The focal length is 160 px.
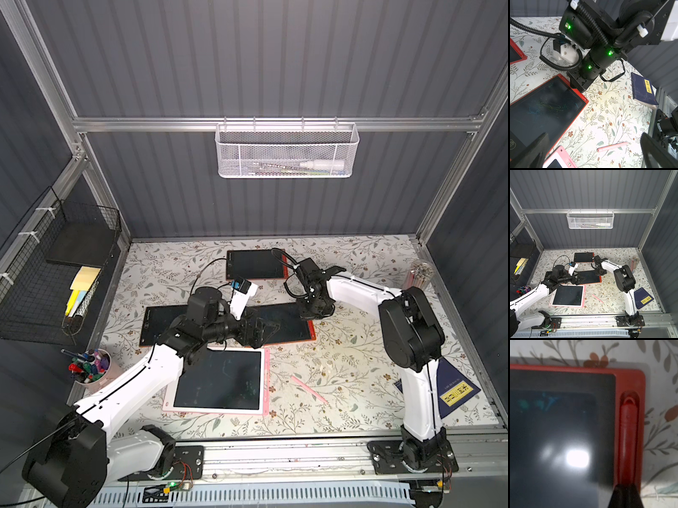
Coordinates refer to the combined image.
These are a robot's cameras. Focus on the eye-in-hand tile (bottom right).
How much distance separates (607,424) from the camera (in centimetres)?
9.2

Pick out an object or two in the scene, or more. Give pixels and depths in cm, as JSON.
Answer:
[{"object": "red stylus", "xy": [629, 435], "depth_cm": 8.7}]

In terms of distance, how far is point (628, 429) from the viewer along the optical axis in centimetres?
8.6

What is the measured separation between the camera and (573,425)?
0.10m

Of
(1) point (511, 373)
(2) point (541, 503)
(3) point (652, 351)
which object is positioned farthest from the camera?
(2) point (541, 503)

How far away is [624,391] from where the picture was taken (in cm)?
8.3

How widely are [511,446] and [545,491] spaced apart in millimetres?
34

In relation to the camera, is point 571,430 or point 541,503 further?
point 541,503

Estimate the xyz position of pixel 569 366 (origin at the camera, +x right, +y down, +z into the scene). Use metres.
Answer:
(-0.012, -0.028, 0.086)

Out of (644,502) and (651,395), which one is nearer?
(651,395)

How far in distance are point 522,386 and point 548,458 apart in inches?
1.62

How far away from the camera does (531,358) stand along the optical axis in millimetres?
89

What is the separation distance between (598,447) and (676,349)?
0.216ft

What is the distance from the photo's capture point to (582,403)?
0.297 ft

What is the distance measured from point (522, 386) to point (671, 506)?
11.2cm

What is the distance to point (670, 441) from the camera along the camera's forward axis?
88mm

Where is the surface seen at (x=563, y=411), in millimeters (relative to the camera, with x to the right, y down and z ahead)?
(-16, -7, 94)

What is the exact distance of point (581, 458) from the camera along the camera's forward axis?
0.10 metres
